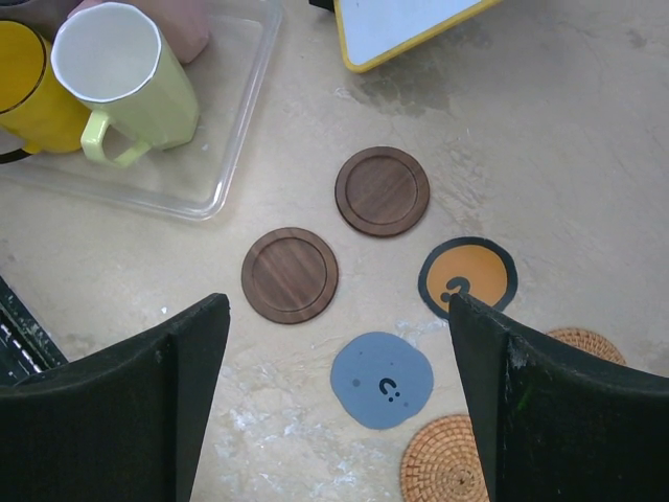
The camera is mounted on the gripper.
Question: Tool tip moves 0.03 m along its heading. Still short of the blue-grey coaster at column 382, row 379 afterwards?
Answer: yes

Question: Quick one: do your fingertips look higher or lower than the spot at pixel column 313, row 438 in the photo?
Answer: higher

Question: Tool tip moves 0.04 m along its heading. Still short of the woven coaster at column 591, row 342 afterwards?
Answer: yes

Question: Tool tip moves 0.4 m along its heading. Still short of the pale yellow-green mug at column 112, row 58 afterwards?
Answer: no

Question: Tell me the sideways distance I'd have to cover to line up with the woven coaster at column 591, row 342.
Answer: right by 22.5 cm

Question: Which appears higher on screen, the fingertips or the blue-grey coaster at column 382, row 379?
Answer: the fingertips

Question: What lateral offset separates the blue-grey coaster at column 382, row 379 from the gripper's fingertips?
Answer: right by 3.8 cm

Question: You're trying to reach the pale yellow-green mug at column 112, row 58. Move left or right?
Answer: left

